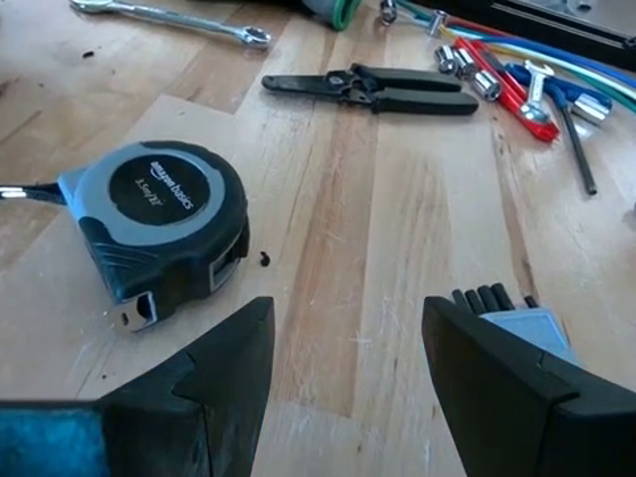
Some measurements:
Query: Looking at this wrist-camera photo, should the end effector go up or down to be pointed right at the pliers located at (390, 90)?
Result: up
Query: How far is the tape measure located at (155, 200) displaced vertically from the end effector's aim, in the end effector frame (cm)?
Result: 1.8 centimeters up
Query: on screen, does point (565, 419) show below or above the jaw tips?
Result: below
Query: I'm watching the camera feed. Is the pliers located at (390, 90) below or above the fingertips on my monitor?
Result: above
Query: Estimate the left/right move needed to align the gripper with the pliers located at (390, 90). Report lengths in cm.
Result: 4.1 centimeters to the right
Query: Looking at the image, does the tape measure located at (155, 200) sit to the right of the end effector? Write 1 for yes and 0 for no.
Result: 0
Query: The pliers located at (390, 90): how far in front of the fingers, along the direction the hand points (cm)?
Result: 21.9 centimeters
